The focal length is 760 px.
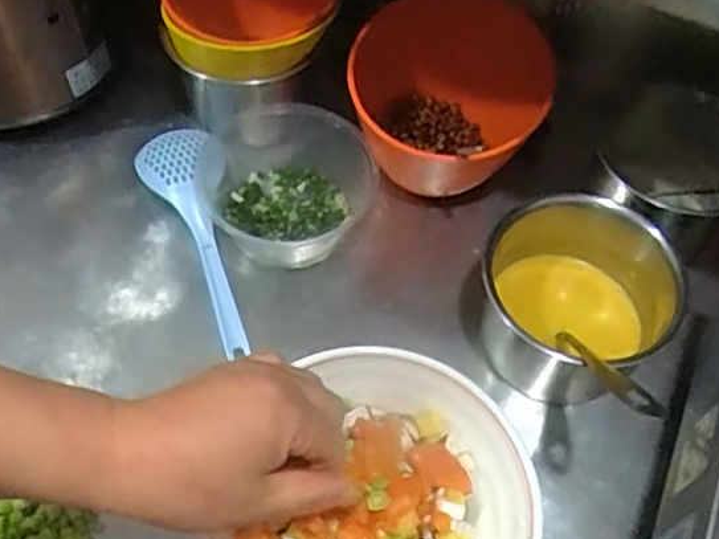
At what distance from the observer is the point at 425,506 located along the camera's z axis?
1.545ft

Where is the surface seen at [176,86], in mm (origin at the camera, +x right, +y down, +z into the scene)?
(-169, -169, 701)

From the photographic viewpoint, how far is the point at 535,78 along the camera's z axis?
765mm

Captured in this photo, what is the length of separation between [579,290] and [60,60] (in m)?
0.460

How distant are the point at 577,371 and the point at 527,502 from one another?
14.4 cm

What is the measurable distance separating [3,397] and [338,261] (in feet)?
1.124

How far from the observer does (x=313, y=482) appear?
1.222ft

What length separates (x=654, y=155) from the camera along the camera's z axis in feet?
2.180

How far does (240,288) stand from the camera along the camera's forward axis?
2.046 feet

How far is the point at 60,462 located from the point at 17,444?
0.063 ft

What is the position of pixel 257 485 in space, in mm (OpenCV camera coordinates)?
(-47, 100, 353)

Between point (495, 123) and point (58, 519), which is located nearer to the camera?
point (58, 519)

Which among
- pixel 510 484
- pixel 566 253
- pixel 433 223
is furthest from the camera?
pixel 433 223

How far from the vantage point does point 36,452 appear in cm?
32.2

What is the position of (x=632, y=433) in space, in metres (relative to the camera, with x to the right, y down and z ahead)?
(0.200, 0.120, 0.556)

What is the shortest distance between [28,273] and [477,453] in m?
0.381

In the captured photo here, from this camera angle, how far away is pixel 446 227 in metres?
0.653

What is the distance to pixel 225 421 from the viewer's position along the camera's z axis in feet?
1.147

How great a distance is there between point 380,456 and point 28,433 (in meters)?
0.220

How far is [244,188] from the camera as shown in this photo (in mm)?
653

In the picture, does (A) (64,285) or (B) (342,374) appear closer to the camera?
(B) (342,374)

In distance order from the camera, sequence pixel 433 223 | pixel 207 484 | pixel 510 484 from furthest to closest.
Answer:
pixel 433 223 → pixel 510 484 → pixel 207 484
